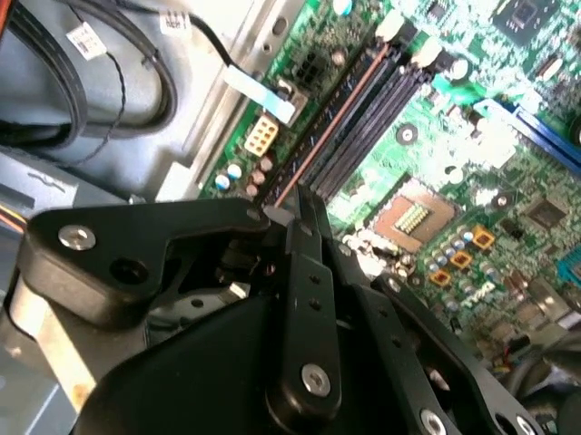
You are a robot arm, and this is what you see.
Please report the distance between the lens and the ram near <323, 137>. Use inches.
6.3
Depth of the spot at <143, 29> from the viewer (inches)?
7.0
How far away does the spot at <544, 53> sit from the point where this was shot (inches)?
6.7
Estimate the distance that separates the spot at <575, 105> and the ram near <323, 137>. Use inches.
5.3
